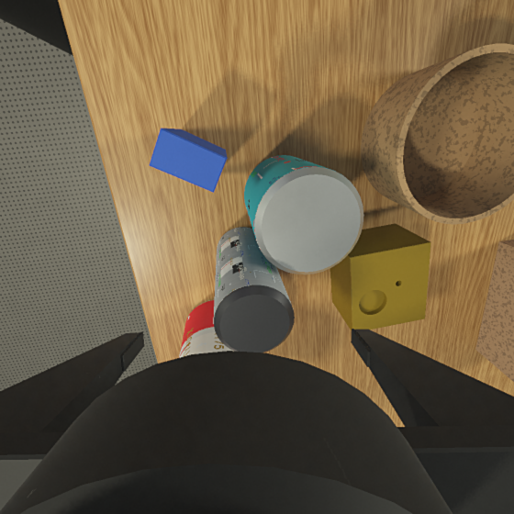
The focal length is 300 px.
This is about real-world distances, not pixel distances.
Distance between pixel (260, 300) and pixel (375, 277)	0.14 m
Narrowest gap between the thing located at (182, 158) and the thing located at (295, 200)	0.03 m
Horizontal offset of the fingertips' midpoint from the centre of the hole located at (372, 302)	0.15 m
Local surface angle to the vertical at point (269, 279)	0°
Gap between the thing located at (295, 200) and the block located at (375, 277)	0.03 m
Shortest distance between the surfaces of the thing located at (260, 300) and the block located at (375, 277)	0.07 m
